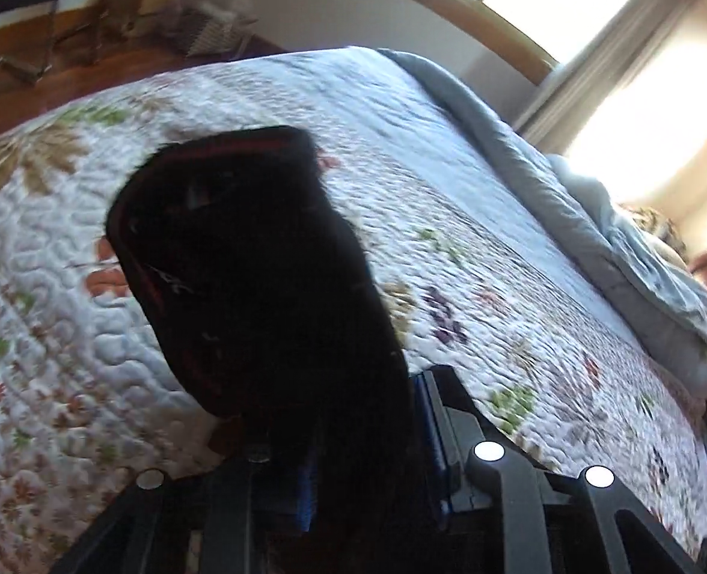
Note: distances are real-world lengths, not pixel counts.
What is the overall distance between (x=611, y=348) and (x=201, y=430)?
2.742 ft

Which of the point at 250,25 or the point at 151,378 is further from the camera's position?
the point at 250,25

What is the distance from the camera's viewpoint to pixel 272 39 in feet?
5.692

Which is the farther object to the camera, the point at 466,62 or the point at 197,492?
the point at 466,62

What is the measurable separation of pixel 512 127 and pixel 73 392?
2002mm

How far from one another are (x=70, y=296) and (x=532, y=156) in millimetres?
1346

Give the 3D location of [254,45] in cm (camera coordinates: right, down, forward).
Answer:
(-59.6, -140.1, 176.4)

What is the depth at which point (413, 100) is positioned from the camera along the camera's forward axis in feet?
3.502

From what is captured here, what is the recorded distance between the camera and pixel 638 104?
1347mm

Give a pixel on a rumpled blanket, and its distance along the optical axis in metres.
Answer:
(646, 270), 0.873 metres

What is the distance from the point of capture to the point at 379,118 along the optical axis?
814 mm

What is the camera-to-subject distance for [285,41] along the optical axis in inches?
68.25

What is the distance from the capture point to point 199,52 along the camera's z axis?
1.543 meters

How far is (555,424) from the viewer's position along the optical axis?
0.397 meters

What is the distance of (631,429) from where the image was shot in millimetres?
500

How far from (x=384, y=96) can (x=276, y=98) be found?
471 mm

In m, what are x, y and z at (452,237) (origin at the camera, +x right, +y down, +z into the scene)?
(0.163, -0.083, 0.593)

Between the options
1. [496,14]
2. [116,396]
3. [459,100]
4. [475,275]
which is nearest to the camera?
[116,396]
